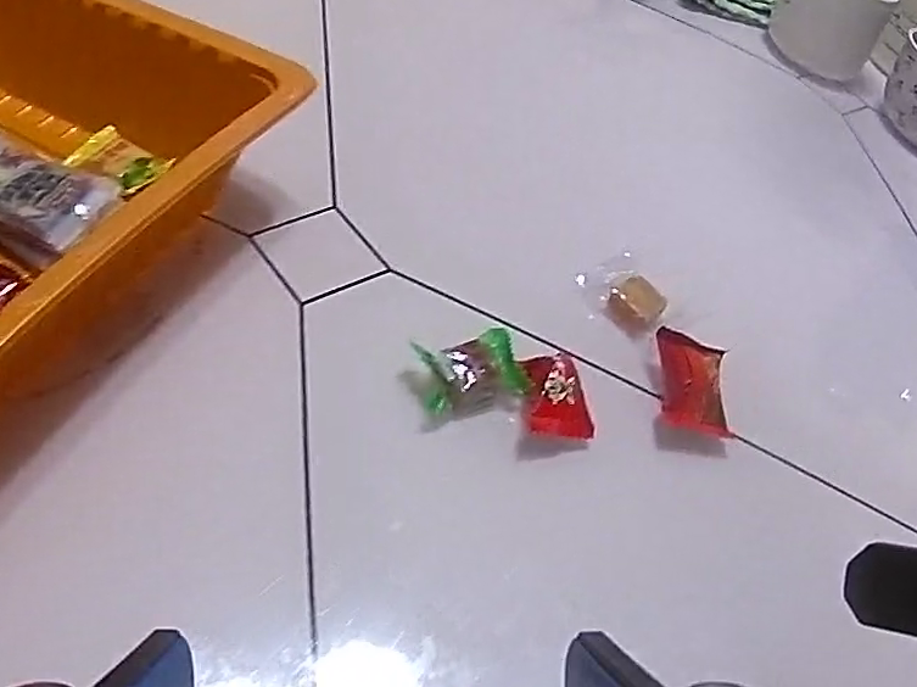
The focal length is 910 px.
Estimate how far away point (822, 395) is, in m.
0.395
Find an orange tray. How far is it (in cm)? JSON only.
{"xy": [42, 55], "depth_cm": 39.5}
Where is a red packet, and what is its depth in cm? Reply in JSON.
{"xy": [557, 407], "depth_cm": 34.1}
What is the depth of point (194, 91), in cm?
37.2
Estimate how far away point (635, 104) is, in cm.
50.8
